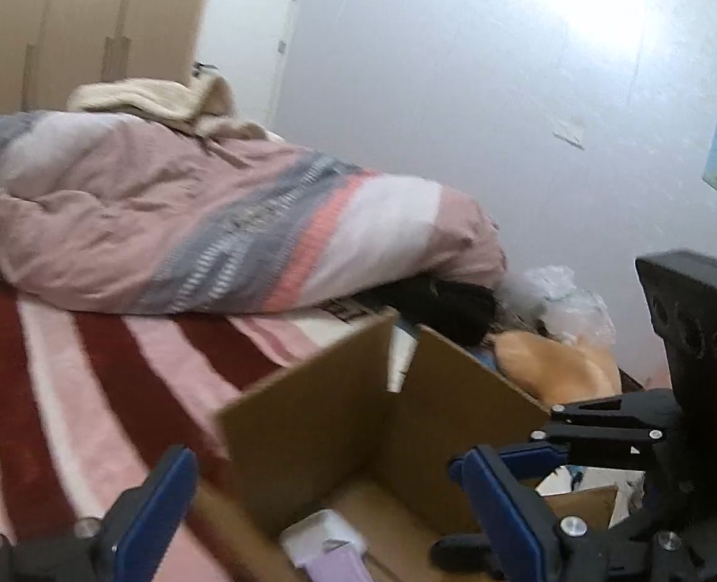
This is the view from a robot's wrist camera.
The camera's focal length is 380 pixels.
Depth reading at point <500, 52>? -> 166.3 cm
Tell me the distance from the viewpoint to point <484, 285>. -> 61.6 cm
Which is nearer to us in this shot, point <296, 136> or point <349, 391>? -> point <349, 391>
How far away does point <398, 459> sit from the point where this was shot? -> 30.4 cm
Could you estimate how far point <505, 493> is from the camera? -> 8.9 cm
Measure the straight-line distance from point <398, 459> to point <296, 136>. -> 284.1 cm
